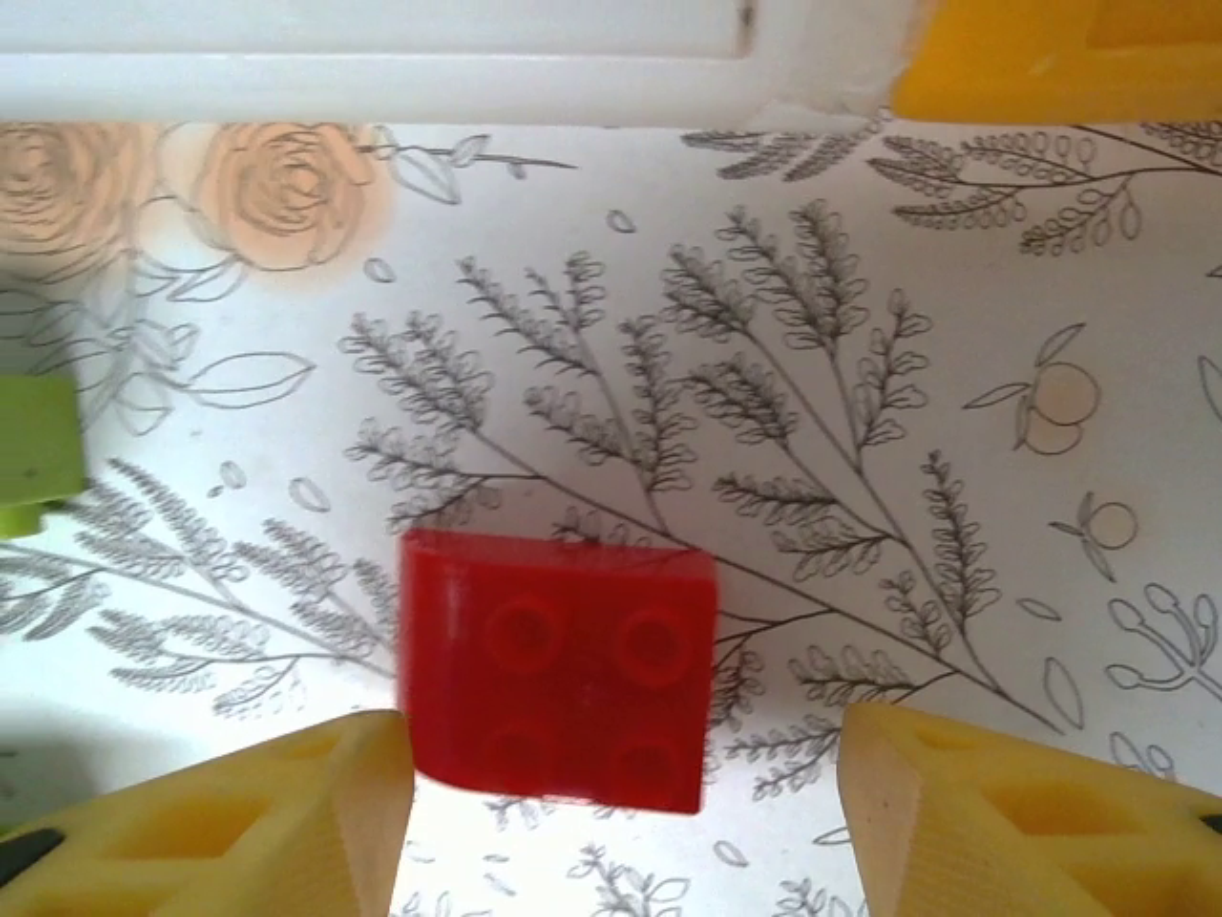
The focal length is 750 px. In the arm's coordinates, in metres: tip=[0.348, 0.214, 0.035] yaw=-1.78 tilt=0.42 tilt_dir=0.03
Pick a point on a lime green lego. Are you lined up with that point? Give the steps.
Lime green lego: pixel (41, 421)
Spot straight below the gripper: (627, 734)
Error right in the image: about -0.091 m
Error up in the image: about 0.042 m
Image right, in the arm's axes = (cos(yaw), sin(yaw)) = (cos(-1.78), sin(-1.78)) = (-0.208, -0.978)
Image up, in the arm's axes = (-sin(yaw), cos(yaw)) = (0.978, -0.208)
Move = error right * image right + error up * image up = -0.091 * (-0.208, -0.978) + 0.042 * (0.978, -0.208) = (0.060, 0.080) m
Target = tip + move = (0.348, 0.214) + (0.060, 0.080) = (0.408, 0.294) m
Length of the move = sqrt(0.060^2 + 0.080^2) = 0.100 m
Lined up (within 0.02 m)? 0.100 >= 0.02, so no
